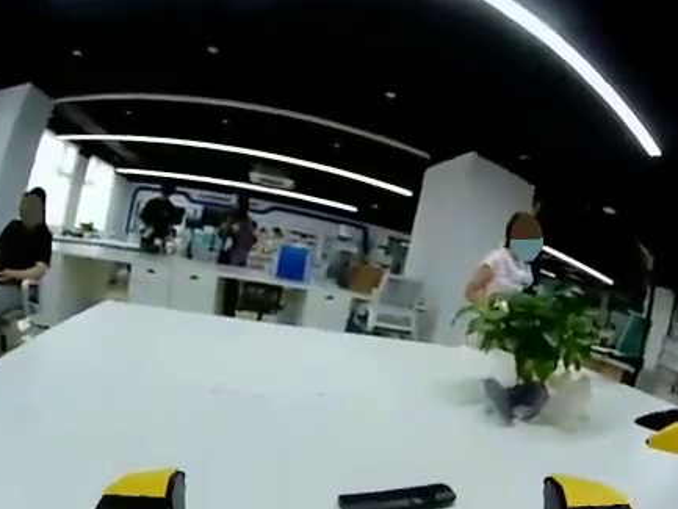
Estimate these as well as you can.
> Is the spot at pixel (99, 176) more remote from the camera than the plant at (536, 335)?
yes
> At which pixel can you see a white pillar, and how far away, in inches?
(454, 231), 117.3 in
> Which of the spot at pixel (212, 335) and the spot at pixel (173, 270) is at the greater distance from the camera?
the spot at pixel (173, 270)
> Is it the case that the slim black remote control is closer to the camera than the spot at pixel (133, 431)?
yes
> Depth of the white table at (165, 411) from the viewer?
approx. 16.5 in
